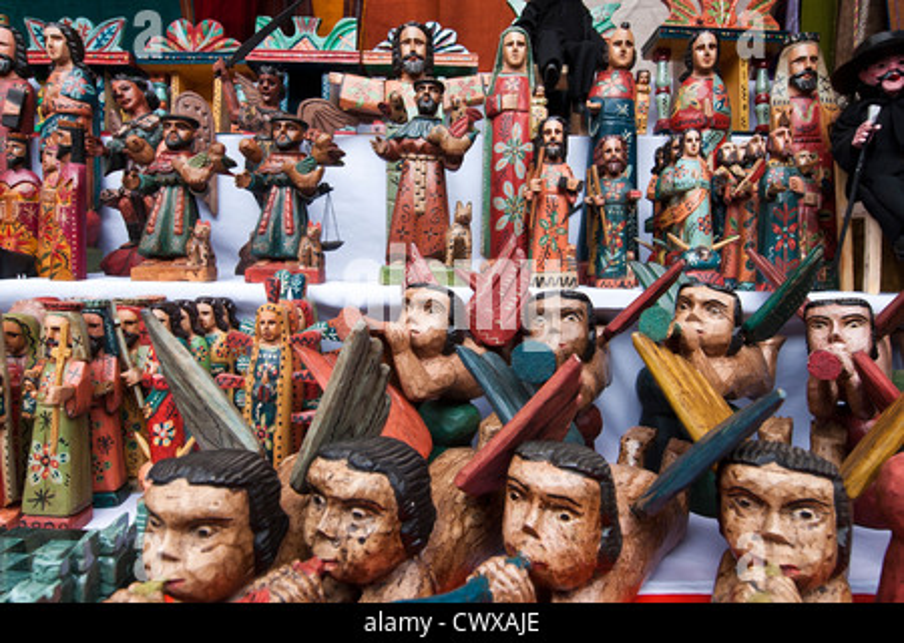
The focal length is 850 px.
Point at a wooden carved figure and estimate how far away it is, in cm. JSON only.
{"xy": [810, 121], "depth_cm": 110.4}
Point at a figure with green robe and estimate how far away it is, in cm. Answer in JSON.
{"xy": [61, 424], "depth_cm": 83.7}
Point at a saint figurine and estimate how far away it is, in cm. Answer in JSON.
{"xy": [509, 143], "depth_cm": 109.7}
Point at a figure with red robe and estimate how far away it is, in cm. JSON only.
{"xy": [422, 175], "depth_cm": 104.3}
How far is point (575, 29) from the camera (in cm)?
124.5
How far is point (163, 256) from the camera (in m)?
1.031
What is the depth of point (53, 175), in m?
1.017
